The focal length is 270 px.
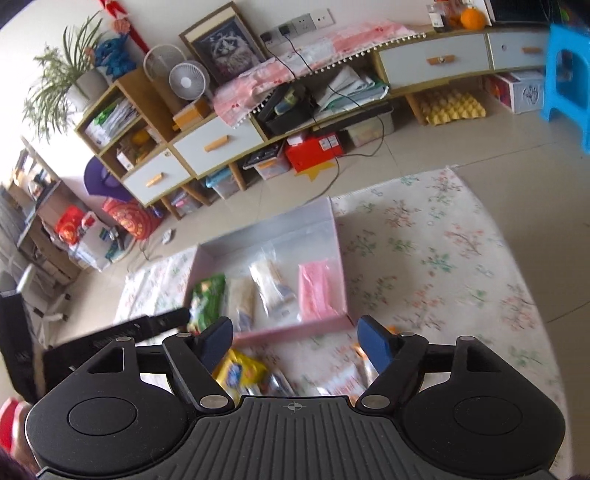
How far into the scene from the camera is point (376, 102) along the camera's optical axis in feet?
2.85

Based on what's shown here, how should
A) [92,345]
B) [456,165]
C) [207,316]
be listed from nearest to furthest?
[92,345] < [207,316] < [456,165]

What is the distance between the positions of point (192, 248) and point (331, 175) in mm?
663

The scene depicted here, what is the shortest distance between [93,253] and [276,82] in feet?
5.18

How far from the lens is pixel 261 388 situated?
0.29 metres

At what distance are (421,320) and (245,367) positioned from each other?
212mm

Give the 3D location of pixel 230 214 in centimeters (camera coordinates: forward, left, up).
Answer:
(119.8, 29.2, 18.1)

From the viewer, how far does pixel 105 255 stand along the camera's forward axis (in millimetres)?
1571

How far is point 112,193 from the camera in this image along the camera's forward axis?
48.38 inches

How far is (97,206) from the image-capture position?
150.7 cm

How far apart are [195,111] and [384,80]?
729mm

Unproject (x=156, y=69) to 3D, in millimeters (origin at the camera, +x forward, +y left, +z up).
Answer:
(915, 625, 835)

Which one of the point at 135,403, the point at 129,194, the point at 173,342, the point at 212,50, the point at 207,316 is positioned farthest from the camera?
the point at 129,194

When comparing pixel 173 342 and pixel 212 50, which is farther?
pixel 212 50

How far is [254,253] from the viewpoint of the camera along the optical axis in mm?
453

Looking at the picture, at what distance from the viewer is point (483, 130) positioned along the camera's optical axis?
2.643 feet

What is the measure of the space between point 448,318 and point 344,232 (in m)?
0.20

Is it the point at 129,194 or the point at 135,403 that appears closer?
the point at 135,403

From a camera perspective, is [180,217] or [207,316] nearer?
[207,316]

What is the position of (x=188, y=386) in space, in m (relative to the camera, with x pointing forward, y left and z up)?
(0.062, 0.028, -0.034)

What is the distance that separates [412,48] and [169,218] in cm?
147.4

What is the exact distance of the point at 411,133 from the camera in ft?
3.18

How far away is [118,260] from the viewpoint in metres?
1.56
